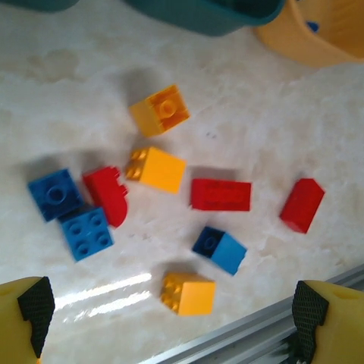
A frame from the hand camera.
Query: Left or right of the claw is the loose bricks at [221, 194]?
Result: right
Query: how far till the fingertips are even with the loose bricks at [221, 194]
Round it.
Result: about 20 centimetres
